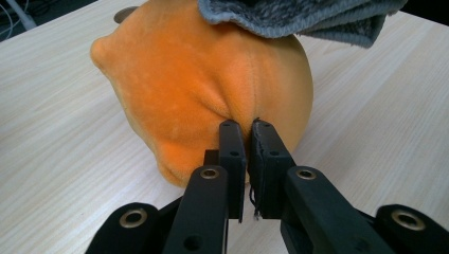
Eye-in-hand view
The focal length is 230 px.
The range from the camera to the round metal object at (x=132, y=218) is 69 millimetres.
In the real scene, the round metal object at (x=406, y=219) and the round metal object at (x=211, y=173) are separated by 60 millimetres, point to point.
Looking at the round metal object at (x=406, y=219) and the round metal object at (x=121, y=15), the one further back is the round metal object at (x=121, y=15).
